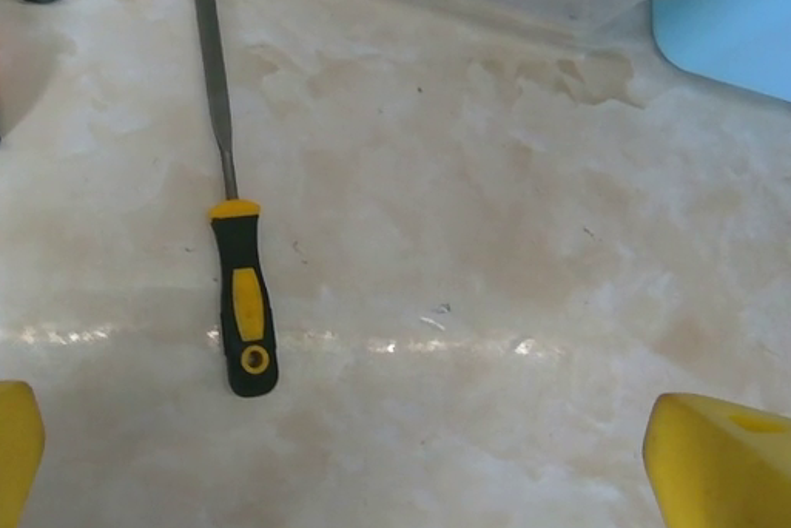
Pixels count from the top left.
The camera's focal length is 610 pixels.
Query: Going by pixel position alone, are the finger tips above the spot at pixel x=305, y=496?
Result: Yep.
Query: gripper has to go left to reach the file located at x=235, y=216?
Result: Yep
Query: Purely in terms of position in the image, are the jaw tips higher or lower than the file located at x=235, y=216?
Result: Lower.
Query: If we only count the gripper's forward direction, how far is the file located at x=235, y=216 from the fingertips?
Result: Approx. 10.2 centimeters.
